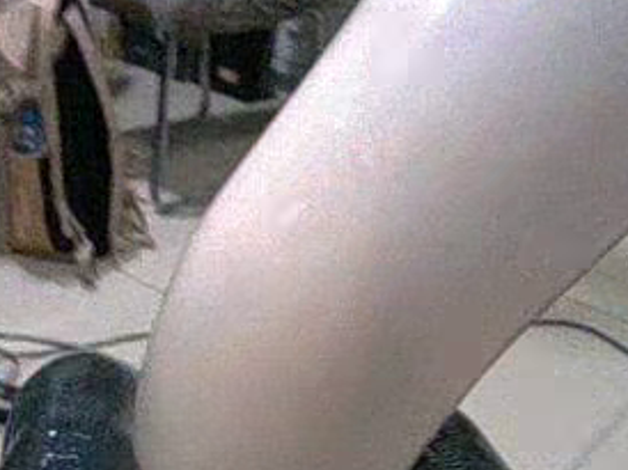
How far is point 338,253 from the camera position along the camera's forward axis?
0.201ft

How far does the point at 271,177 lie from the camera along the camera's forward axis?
6.4 cm

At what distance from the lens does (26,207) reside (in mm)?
1340

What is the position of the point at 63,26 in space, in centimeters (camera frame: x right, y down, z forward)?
(-35.6, -29.6, 129.8)

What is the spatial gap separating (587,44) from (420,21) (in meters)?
0.010

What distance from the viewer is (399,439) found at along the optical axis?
66mm

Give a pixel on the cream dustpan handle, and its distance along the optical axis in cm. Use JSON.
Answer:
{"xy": [429, 228], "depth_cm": 6.1}

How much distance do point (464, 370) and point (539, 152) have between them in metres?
0.016

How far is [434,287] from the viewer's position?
62 mm

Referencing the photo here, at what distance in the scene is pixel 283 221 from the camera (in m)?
0.062

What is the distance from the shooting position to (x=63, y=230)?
1.356 meters

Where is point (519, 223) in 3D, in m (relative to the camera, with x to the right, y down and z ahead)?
(0.013, -0.001, 0.063)

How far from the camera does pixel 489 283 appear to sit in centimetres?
6.4

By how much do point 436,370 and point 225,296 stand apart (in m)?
0.015

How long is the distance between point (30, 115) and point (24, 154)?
0.058 m
